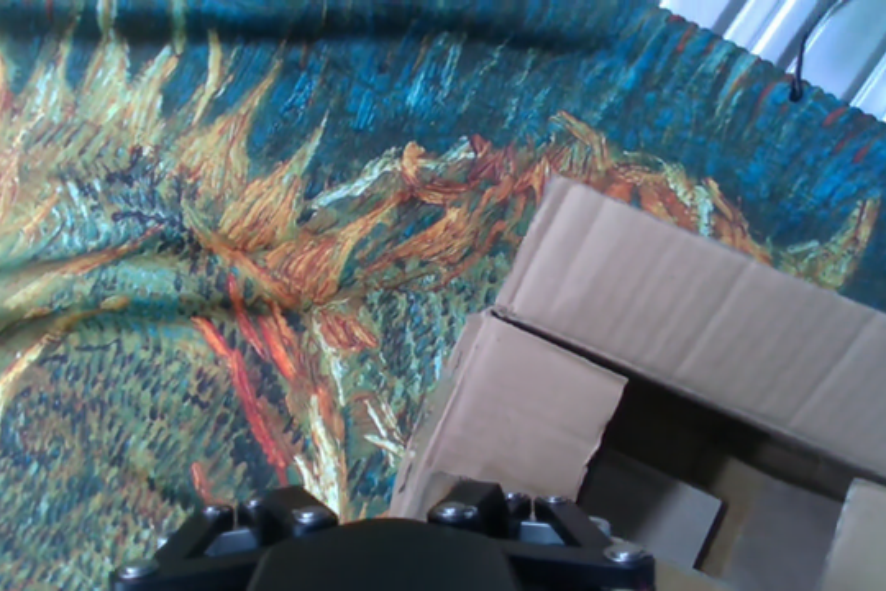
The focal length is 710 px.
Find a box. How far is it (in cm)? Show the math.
Position in the image: (629, 288)
Endpoints: (702, 400), (759, 265)
Size in the image = √((759 - 702)² + (400 - 265)²) = 147 px
Actual size ≈ 5.2 cm
Distance = focal length × actual size / size in the image = 710 × 5.2 / 147 = 25.1 cm
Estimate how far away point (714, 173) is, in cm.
39.8
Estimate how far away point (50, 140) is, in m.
0.422
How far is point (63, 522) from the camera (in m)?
0.408
